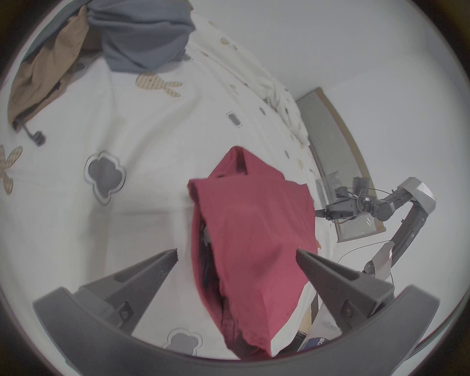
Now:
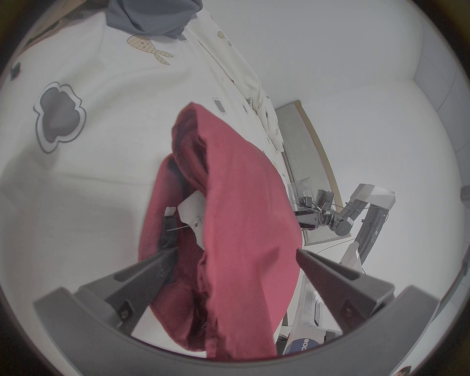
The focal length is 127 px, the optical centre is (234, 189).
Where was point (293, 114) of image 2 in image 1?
[316, 103]
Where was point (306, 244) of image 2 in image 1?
[339, 240]
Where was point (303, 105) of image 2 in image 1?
[326, 92]
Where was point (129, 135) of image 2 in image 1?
[162, 175]
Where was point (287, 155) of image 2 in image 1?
[315, 146]
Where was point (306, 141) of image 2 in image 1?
[333, 130]
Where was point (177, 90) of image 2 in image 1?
[193, 120]
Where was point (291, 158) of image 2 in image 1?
[319, 151]
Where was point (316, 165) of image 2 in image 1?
[346, 156]
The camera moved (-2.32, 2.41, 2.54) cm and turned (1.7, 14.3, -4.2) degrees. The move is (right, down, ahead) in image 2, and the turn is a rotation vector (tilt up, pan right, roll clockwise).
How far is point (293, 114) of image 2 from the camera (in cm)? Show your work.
Match in image 1: (316, 103)
Lens distortion: too large to triangulate
Depth ≈ 117.1 cm
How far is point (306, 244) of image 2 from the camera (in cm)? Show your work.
Match in image 1: (339, 240)
Lens distortion: too large to triangulate
Depth ≈ 97.3 cm
